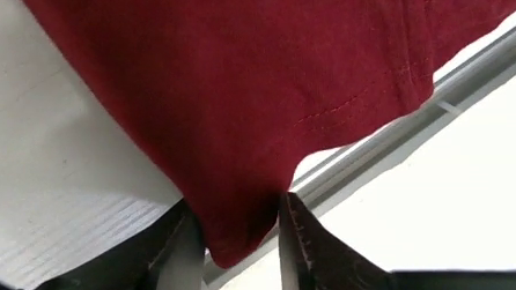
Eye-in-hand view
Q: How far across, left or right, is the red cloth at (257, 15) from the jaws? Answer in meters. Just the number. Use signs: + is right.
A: 0.005
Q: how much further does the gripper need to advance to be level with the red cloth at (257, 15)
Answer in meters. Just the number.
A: 0.016
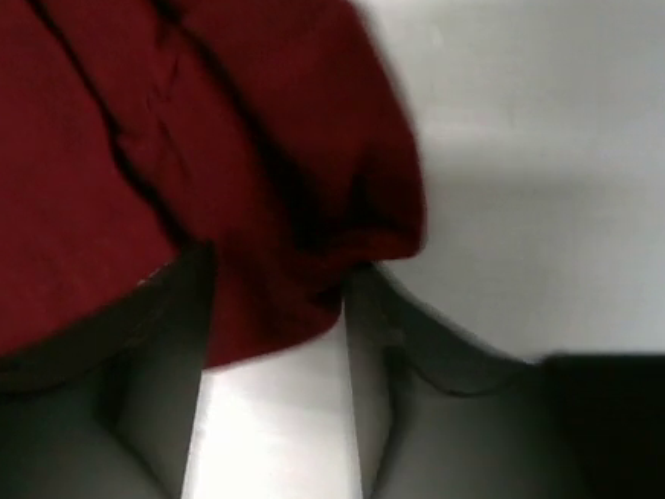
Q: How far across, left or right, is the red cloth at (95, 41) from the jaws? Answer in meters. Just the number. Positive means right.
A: -0.043
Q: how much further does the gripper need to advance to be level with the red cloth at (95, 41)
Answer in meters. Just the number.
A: 0.035
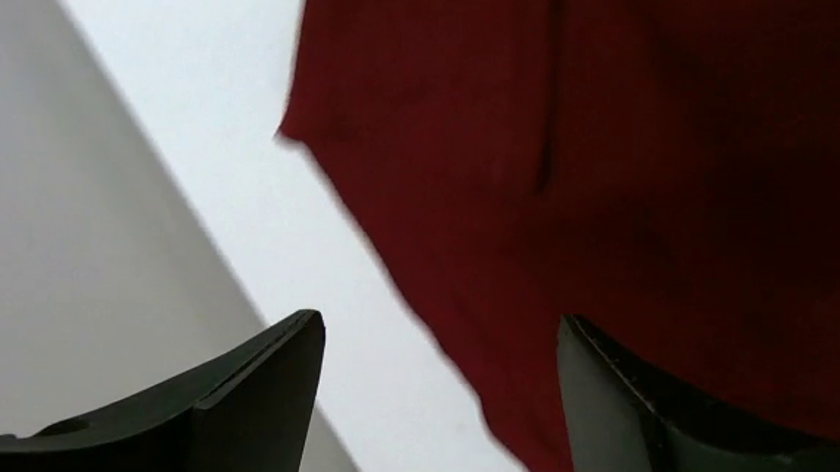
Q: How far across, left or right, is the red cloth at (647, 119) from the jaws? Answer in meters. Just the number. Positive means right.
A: 0.061
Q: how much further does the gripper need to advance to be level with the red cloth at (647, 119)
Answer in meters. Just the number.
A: 0.058
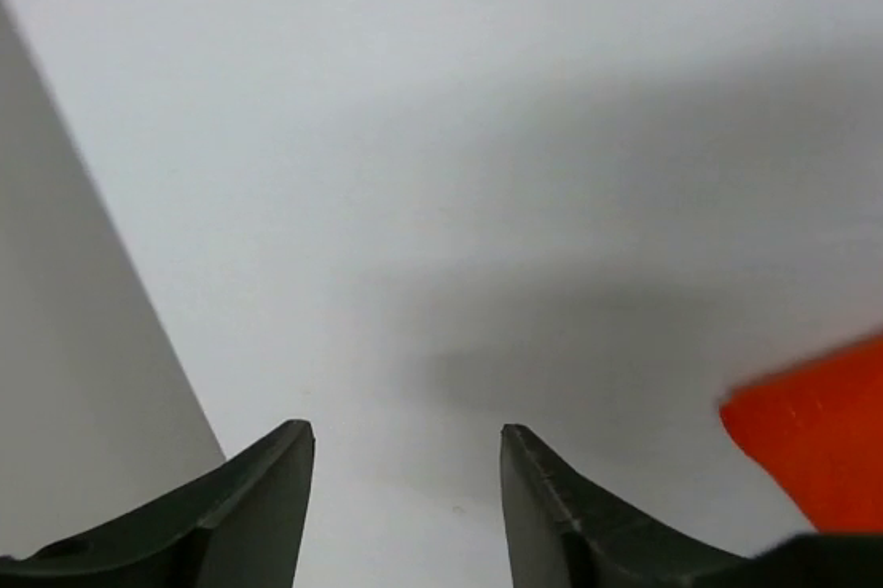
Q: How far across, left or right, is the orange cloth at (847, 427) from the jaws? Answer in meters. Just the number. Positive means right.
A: 0.104
